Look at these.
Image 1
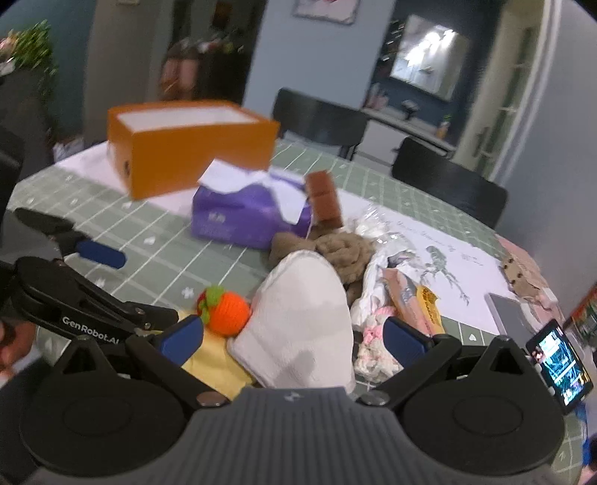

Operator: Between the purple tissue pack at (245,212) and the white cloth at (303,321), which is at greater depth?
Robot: The purple tissue pack.
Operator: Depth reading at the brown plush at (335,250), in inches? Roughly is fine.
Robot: 13 inches.
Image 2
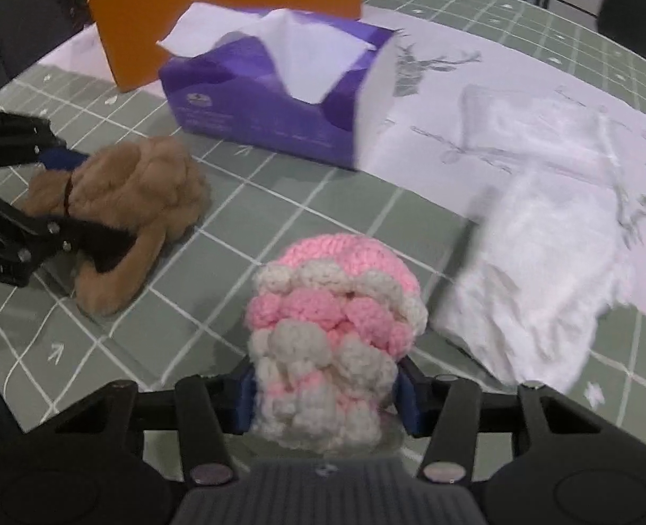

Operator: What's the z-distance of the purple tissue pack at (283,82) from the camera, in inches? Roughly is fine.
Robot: 8 inches.
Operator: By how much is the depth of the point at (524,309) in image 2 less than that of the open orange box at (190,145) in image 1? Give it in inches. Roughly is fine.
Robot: 9 inches.
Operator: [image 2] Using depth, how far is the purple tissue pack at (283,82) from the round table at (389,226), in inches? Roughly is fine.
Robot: 4 inches.
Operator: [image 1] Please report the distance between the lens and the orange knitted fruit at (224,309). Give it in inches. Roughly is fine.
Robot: 10 inches.
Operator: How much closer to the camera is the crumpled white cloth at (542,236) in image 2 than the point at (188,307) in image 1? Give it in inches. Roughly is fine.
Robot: 4 inches.
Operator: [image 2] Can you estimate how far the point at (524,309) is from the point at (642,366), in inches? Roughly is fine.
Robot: 4 inches.
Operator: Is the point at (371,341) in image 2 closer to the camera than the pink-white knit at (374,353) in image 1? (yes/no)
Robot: Yes.
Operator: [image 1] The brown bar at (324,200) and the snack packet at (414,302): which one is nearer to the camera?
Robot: The snack packet.
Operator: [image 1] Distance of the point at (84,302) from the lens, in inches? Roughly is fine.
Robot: 5 inches.
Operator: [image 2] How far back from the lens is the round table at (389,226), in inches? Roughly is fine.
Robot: 10 inches.
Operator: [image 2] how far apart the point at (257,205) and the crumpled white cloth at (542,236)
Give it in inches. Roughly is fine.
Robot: 7 inches.
